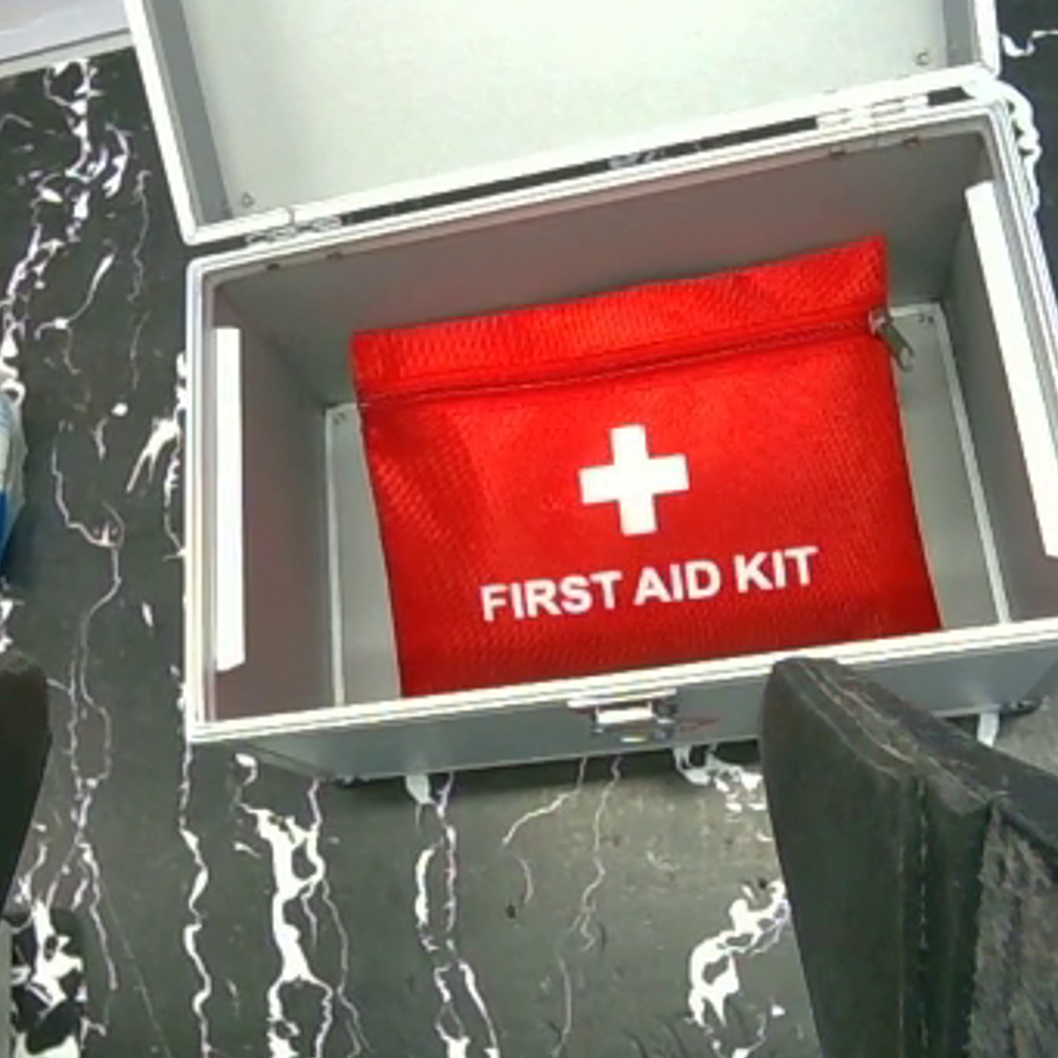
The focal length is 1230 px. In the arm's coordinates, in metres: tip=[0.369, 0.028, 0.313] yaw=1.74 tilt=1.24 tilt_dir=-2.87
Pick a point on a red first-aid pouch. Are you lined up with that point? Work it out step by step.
Red first-aid pouch: pixel (656, 473)
Going straight down, the gripper lands at: (667, 871)
Error right in the image ≈ 0.009 m
Error up in the image ≈ 0.126 m
Image right, in the arm's axes = (cos(yaw), sin(yaw)) = (cos(1.74), sin(1.74)) = (-0.168, 0.986)
Image up, in the arm's axes = (-sin(yaw), cos(yaw)) = (-0.986, -0.168)
Move = error right · image right + error up · image up = 0.009 · (-0.168, 0.986) + 0.126 · (-0.986, -0.168) = (-0.126, -0.012) m
New position = tip + move = (0.369, 0.028) + (-0.126, -0.012) = (0.243, 0.016) m
Length of the move = √((-0.126)² + (-0.012)²) = 0.127 m
Lined up (within 0.02 m)? 0.127 ≥ 0.02, so no
